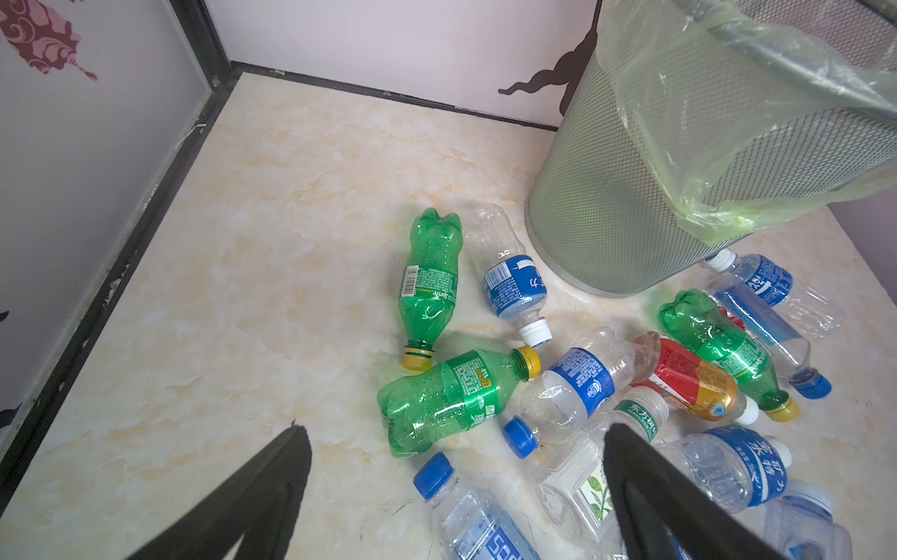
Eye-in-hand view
**Question:** What advance is still needed to bring the fingertips level with the dimpled green bottle at column 451, row 397? Answer in a sentence.
**Answer:** It's 0.135 m.

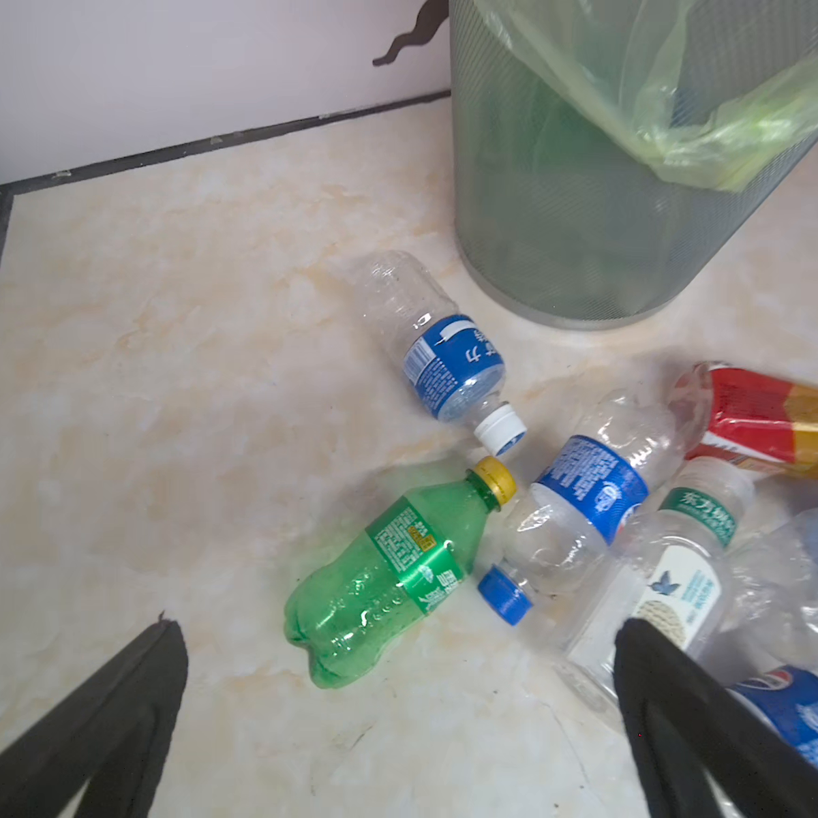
**Question:** What advance is still needed to bring the fingertips level with the green bottle at column 390, row 566? Answer in a sentence.
**Answer:** It's 0.127 m.

